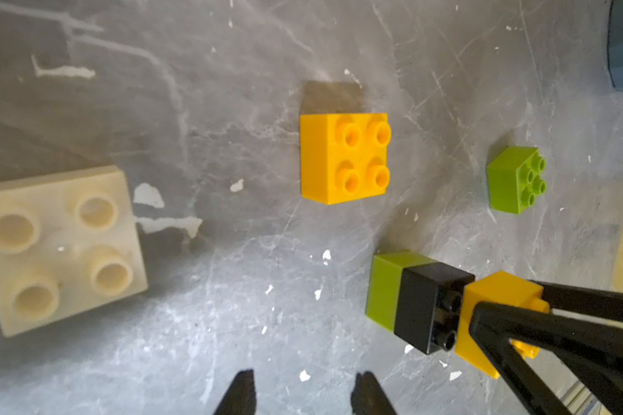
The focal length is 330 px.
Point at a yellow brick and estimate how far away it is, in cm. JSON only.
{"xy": [345, 140], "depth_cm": 12.1}
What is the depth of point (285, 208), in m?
0.137
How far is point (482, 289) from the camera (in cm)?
14.6
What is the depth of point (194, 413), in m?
0.129
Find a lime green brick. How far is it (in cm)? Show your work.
Location: (515, 184)
Endpoints: (516, 146), (517, 214)
Size in pixels = √((517 - 516)² + (214 - 146)²) = 68 px
True size ≈ 4.3 cm
Distance from the camera = focal length · true size / size in pixels = 330 · 4.3 / 68 = 20.9 cm
